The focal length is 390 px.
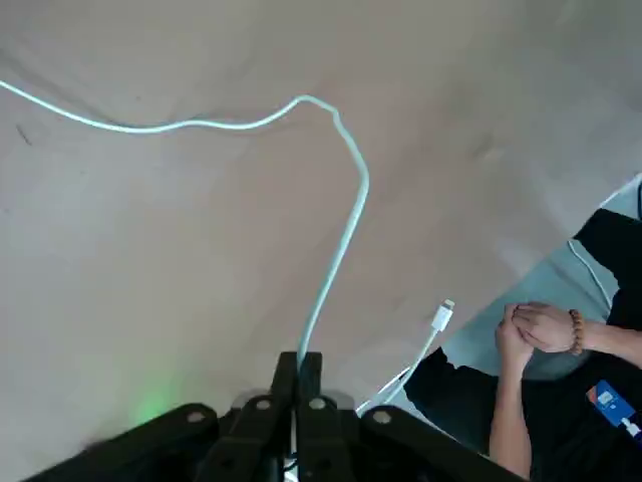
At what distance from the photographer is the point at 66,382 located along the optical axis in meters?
0.51

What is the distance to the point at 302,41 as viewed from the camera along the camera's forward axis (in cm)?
34.9

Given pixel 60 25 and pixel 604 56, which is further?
pixel 604 56

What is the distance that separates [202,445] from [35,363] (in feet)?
1.73

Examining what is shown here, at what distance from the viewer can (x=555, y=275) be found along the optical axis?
1313 mm

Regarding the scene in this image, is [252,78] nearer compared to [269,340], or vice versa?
[252,78]

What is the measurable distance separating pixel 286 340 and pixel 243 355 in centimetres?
6.1

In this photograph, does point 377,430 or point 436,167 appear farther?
point 436,167

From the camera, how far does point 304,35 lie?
0.35 m

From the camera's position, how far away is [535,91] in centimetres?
37.7

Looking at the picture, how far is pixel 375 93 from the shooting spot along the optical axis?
1.219 feet

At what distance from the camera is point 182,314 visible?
47.1cm

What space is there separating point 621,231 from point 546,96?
31.23 inches

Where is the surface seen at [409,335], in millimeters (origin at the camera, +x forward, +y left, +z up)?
(501, -112, -115)

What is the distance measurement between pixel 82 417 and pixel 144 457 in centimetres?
56.9

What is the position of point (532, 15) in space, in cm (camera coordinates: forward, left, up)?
(34.9, -18.9, 20.9)

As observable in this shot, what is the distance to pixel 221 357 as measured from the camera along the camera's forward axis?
50.3 cm
